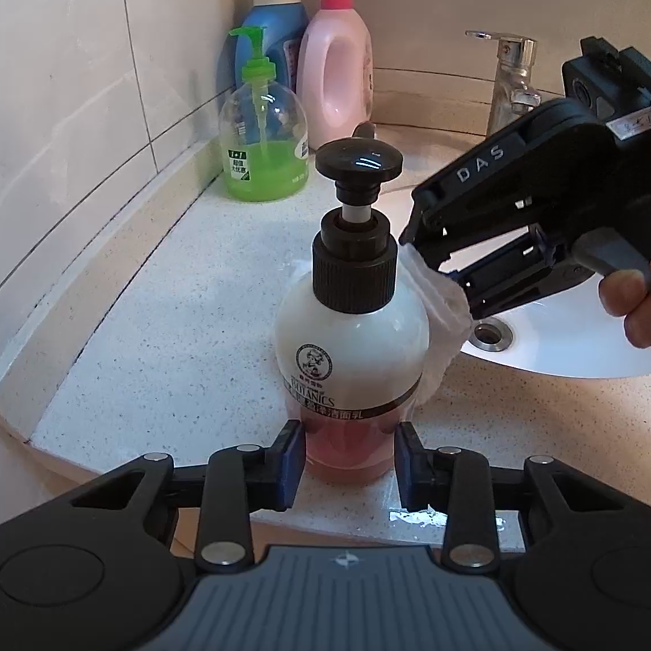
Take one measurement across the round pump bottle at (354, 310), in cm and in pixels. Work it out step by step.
Physical size ~ 4.5 cm
Edge pixels: (287, 294), (428, 329)
Size in pixels = sqrt((428 - 287)**2 + (329 - 294)**2) = 145 px
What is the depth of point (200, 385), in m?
0.238
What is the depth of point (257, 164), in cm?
35.7
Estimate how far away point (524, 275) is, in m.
0.203
